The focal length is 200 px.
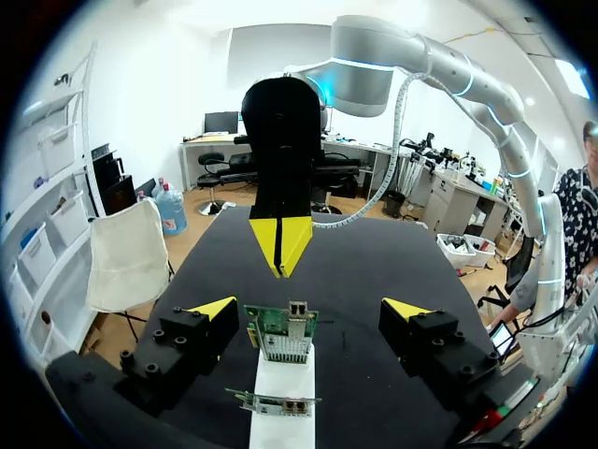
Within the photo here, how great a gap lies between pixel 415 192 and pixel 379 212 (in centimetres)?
55.9

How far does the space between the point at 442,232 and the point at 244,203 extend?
2.230 meters

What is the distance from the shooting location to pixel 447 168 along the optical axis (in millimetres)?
1675

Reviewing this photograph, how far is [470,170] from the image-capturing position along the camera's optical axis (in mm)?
2006

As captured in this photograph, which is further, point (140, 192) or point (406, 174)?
point (406, 174)

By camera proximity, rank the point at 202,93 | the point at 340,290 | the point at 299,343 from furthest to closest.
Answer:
1. the point at 202,93
2. the point at 340,290
3. the point at 299,343

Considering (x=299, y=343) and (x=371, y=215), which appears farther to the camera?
(x=371, y=215)

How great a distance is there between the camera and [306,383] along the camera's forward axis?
0.209 meters

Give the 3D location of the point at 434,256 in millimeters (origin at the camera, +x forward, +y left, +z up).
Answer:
(469, -357, -79)

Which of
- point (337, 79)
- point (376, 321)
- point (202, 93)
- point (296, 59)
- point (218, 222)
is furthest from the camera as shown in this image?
point (202, 93)

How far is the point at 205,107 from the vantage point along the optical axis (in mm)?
2354

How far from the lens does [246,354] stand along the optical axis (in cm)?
24.1

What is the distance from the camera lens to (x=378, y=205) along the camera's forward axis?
2.539m

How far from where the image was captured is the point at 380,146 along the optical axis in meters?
2.360

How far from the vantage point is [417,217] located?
2309mm

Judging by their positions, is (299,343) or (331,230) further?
(331,230)

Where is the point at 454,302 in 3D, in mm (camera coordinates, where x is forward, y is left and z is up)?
(333, -333, -168)

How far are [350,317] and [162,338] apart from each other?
31.6 cm

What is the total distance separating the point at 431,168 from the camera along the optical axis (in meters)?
1.704

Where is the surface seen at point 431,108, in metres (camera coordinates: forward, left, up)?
(2.094, -1.834, 1.801)

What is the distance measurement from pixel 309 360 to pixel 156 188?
2097mm

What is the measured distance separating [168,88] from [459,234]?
12.294 ft

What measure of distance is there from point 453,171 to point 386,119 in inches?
49.55
